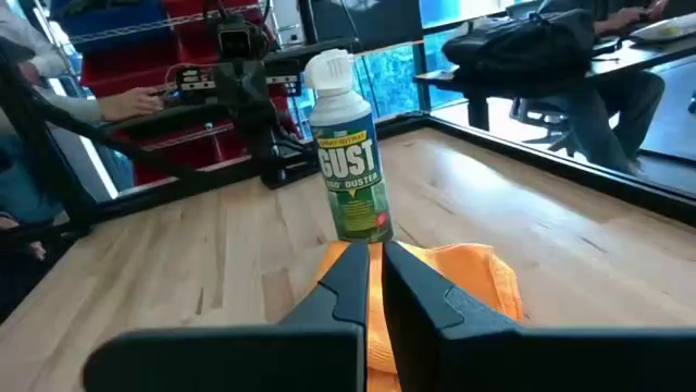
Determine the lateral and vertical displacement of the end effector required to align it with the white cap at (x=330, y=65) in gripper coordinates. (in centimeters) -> Move 2.9 centimeters left and 5.6 centimeters up.
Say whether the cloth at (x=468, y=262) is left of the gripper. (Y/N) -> N
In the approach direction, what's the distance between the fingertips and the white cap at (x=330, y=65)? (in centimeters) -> Around 26.5 centimeters to go.
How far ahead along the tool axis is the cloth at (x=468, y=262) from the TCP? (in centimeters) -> I'd say 17.4 centimeters.
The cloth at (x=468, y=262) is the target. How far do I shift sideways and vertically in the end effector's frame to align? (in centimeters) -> You'd move 9.5 centimeters right and 10.8 centimeters down.
